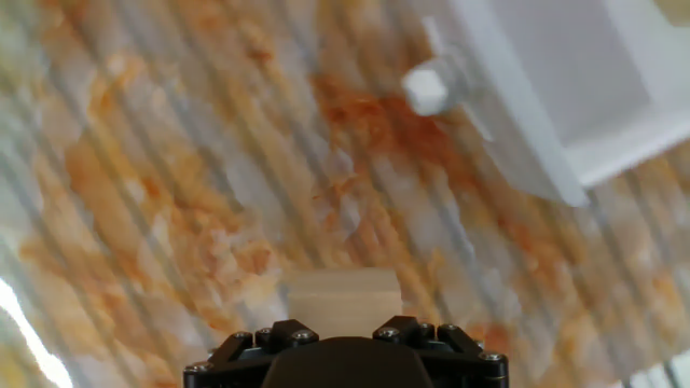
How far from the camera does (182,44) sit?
0.42 metres

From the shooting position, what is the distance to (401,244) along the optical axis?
17.20 inches

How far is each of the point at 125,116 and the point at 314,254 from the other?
203mm

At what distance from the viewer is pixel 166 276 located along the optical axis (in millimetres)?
436

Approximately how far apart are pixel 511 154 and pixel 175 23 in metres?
0.31

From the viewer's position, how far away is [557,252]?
440 mm

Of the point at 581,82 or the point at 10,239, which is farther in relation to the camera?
the point at 10,239

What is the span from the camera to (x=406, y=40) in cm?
42.1

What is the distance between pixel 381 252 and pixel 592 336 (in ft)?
0.69

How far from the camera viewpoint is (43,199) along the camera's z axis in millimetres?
430

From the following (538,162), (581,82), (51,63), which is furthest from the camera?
(51,63)

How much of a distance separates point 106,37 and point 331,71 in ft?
0.64

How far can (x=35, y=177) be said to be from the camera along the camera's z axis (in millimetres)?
428

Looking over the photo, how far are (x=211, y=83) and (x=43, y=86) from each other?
146mm

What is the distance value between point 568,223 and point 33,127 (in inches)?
18.84

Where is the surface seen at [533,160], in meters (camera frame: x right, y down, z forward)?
(0.096, -0.021, 0.254)

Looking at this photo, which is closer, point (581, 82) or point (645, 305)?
point (581, 82)

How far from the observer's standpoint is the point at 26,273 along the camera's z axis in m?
0.44

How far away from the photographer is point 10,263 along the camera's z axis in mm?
435

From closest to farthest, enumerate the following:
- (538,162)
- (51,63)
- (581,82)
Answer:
1. (538,162)
2. (581,82)
3. (51,63)

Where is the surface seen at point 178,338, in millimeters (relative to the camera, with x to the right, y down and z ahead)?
(-154, 125, 441)

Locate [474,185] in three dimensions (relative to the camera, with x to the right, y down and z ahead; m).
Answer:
(0.112, -0.013, 0.432)

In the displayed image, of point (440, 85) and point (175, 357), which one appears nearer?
point (440, 85)
